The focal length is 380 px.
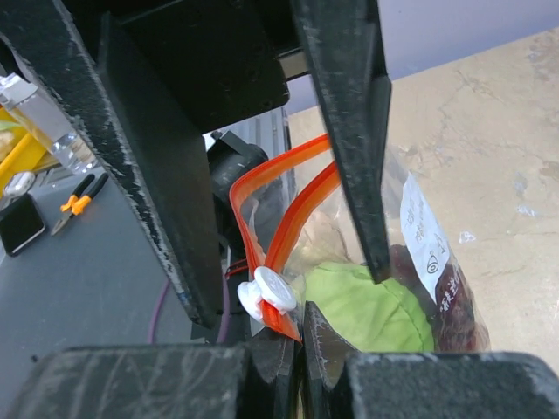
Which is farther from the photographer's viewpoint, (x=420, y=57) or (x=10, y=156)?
(x=10, y=156)

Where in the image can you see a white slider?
[265,292]

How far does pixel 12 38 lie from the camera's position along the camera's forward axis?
8.9 cm

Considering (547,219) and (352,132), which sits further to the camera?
(547,219)

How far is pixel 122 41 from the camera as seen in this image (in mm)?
105

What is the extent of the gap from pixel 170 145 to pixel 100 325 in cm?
45.3

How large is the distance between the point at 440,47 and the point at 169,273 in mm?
655

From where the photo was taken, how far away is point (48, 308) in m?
0.544

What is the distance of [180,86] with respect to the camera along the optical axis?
0.132 metres

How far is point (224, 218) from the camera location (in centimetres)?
39.3

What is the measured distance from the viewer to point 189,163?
0.124 m

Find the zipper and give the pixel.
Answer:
(299,206)

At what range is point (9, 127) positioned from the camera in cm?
102.9

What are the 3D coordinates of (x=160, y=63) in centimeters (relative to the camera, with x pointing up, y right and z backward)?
(4.7, -3.8, -12.5)

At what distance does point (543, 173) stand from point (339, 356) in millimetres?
438

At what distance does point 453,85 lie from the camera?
1.841 ft

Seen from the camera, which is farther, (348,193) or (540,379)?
(348,193)

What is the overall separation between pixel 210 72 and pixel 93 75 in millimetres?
47

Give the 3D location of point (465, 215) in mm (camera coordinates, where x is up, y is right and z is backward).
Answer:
(-6, 208, -410)

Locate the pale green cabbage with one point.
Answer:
[365, 307]
